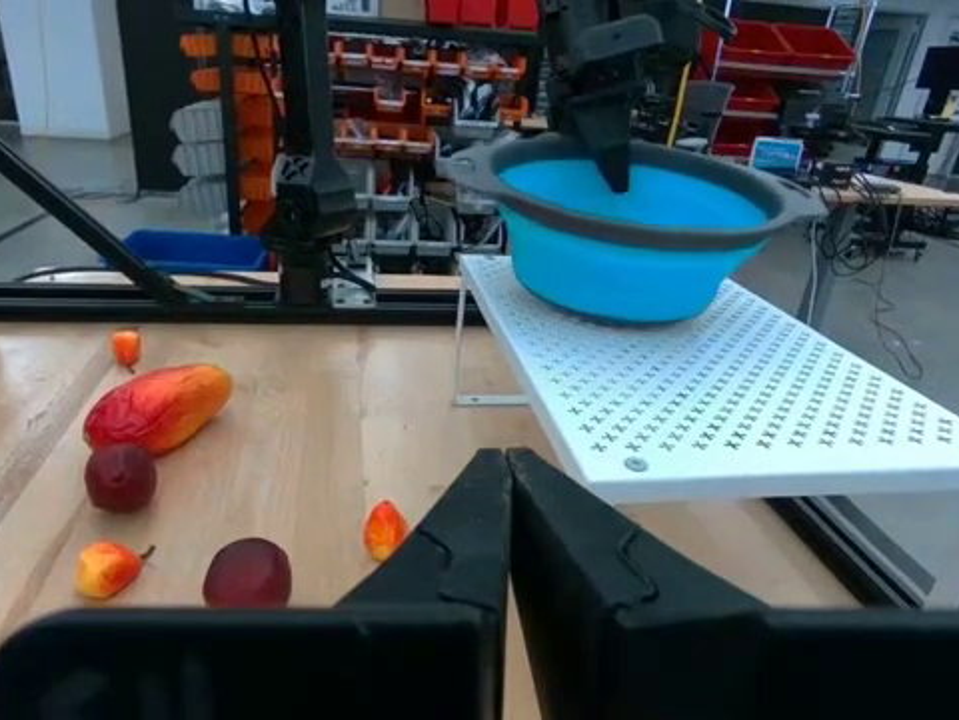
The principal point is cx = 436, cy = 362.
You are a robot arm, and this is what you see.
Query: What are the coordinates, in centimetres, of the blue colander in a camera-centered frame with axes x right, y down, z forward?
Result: (11.1, -6.3, 37.8)
